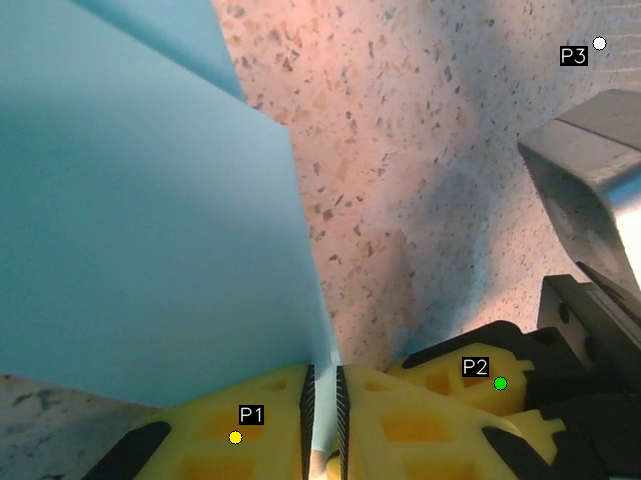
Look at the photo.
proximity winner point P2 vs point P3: Point P2
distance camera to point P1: 7.1 cm
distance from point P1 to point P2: 7.4 cm
